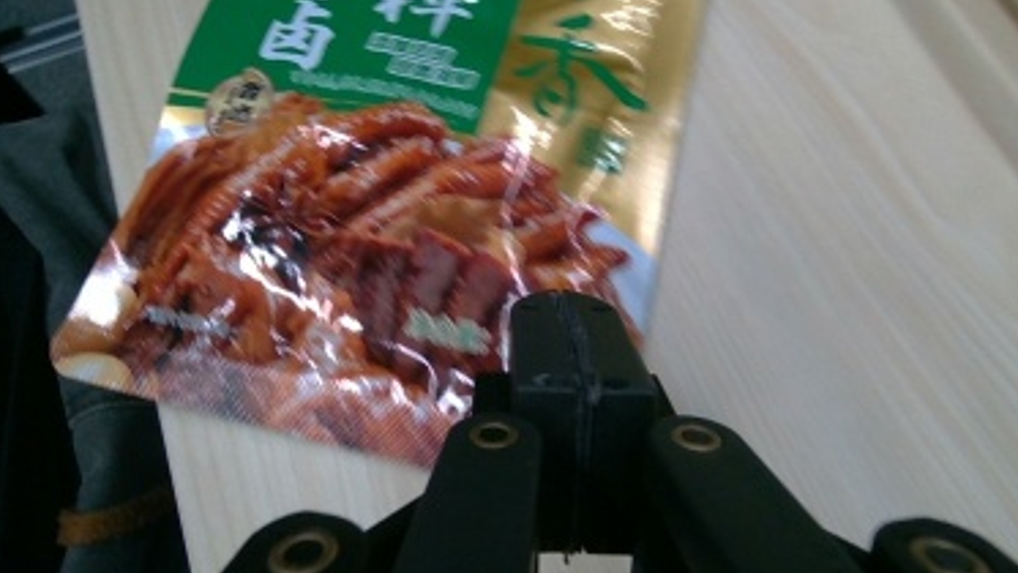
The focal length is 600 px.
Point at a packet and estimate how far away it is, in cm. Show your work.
Pixel: (408, 173)
Opposite edges: (156, 145), (659, 233)
Apparent span = sqrt((659 - 156)**2 + (233 - 145)**2) = 511 px
Actual span ~ 15.8 cm
Depth = focal length * actual span / apparent span = 600 * 15.8 / 511 = 18.6 cm
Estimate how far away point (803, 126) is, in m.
0.181
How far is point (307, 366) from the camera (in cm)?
16.3
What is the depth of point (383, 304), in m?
0.164
